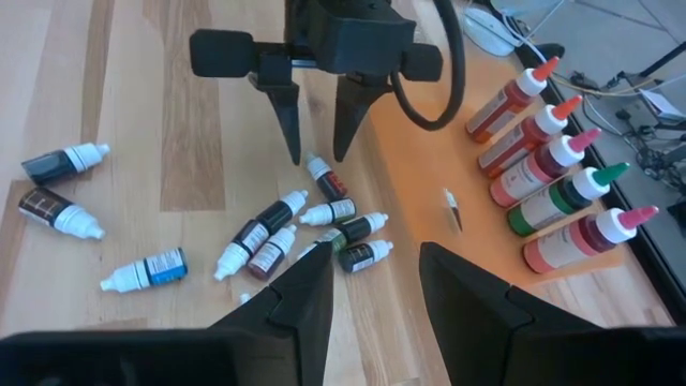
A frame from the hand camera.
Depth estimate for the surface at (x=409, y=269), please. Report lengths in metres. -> 0.307 metres
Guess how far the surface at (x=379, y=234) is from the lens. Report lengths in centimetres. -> 31.4 centimetres
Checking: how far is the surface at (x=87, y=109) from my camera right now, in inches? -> 10.6 inches
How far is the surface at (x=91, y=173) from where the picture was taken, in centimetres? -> 24.8 centimetres
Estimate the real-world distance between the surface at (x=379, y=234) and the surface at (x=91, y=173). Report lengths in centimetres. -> 23.0 centimetres
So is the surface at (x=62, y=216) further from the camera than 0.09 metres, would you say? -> yes
